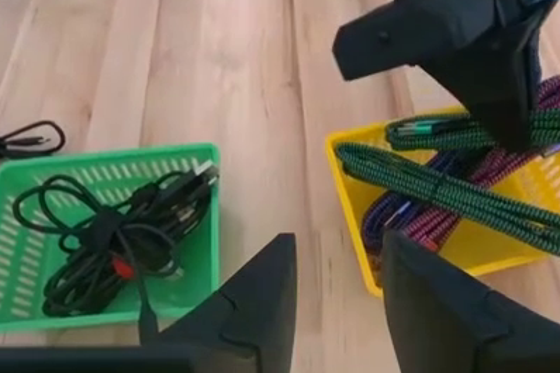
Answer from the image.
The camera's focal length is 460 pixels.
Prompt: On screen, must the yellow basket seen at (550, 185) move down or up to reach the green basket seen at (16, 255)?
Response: Down

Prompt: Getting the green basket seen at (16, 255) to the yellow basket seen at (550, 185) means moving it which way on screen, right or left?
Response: Right

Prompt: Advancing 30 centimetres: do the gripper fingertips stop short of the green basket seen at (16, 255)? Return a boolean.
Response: False

